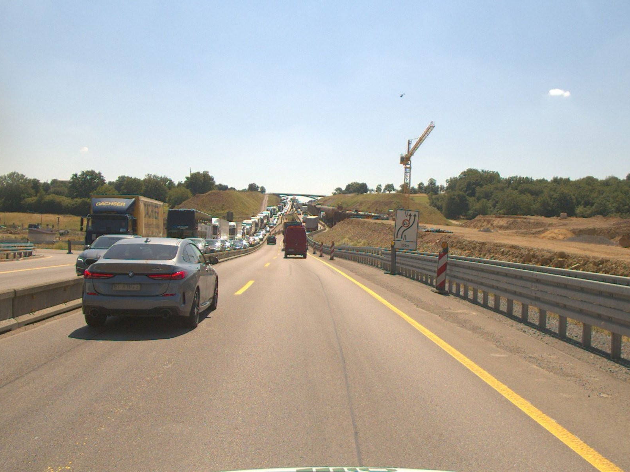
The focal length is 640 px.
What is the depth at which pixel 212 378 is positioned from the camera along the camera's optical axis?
22.7 feet

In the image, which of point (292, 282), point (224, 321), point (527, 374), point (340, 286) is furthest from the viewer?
point (292, 282)

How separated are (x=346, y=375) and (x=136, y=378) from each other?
7.33 ft

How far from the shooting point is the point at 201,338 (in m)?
9.31

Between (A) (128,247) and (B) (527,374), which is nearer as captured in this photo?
(B) (527,374)

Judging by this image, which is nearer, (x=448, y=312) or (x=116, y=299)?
(x=116, y=299)

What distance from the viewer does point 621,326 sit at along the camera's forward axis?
28.4 feet

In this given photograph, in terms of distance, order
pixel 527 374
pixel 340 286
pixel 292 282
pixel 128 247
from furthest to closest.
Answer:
pixel 292 282
pixel 340 286
pixel 128 247
pixel 527 374

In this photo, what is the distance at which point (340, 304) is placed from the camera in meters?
14.5

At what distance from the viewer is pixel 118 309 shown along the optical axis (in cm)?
869

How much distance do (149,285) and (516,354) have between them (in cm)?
510

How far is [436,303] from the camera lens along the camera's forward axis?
15.4 metres

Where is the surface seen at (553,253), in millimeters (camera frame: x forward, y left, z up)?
(32661, -12254, -873)

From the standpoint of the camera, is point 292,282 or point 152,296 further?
point 292,282

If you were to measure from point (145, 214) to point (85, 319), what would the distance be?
94.3ft

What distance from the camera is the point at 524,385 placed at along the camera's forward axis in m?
6.70

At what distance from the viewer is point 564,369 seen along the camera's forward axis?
7704 millimetres

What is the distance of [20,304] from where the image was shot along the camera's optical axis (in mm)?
10127

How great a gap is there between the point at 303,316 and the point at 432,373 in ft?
16.5

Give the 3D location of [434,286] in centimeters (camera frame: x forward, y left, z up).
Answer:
(2165, -406, -163)

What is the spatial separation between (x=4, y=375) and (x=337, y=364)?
3.65 m

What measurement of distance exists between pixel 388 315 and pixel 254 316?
8.83ft

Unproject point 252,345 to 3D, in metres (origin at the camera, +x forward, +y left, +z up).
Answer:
(8.71, 0.85, -1.44)
